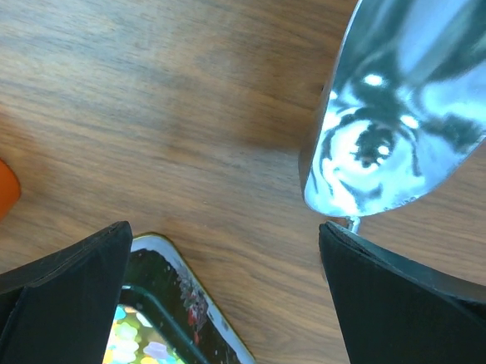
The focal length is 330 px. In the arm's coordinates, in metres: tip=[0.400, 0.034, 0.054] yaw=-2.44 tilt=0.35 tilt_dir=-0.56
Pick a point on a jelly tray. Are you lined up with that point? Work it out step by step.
Jelly tray: pixel (145, 350)
Going straight down, the gripper lands at: (232, 182)
Gap right in the image: about -0.074 m
Gap up in the image: about -0.176 m
Image right, in the arm's axes = (cos(yaw), sin(yaw)) = (cos(-2.44), sin(-2.44)) = (-0.764, -0.645)
Image up, in the arm's axes = (-sin(yaw), cos(yaw)) = (0.645, -0.764)
Move = gap right * image right + gap up * image up = -0.074 * (-0.764, -0.645) + (-0.176) * (0.645, -0.764) = (-0.057, 0.182) m
Target = tip + move = (0.400, 0.034) + (-0.057, 0.182) = (0.343, 0.216) m
Length of the move = sqrt((-0.057)^2 + 0.182^2) = 0.191 m
Lined up (within 0.02 m)? 0.191 >= 0.02, so no
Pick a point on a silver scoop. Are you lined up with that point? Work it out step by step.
Silver scoop: pixel (403, 109)
Going straight down, the gripper lands at: (232, 182)
Gap right in the image: about 0.063 m
Gap up in the image: about 0.058 m
Image right, in the arm's axes = (cos(yaw), sin(yaw)) = (cos(-2.44), sin(-2.44)) = (-0.764, -0.645)
Image up, in the arm's axes = (-sin(yaw), cos(yaw)) = (0.645, -0.764)
Move = gap right * image right + gap up * image up = 0.063 * (-0.764, -0.645) + 0.058 * (0.645, -0.764) = (-0.011, -0.085) m
Target = tip + move = (0.400, 0.034) + (-0.011, -0.085) = (0.389, -0.051) m
Length of the move = sqrt((-0.011)^2 + (-0.085)^2) = 0.086 m
Lined up (within 0.02 m)? 0.086 >= 0.02, so no
